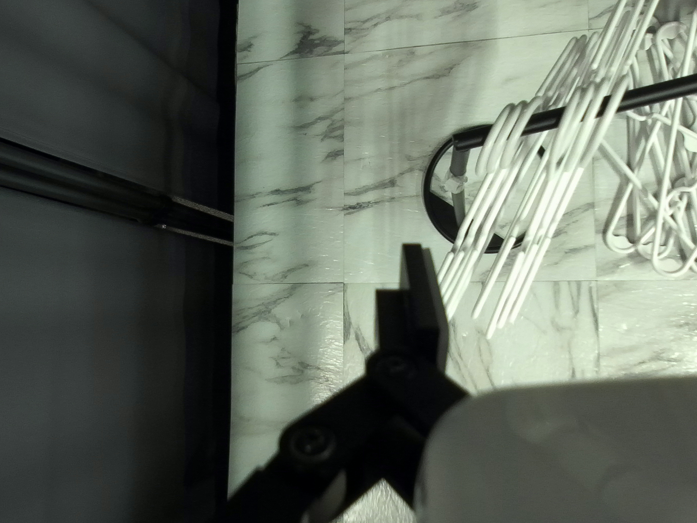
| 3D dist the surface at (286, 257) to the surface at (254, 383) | 6.8 inches |
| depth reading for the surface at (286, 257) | 28.2 inches |
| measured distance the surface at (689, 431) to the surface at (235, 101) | 30.0 inches |
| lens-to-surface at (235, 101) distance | 30.1 inches |
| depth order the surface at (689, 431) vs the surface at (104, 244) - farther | the surface at (104, 244) |
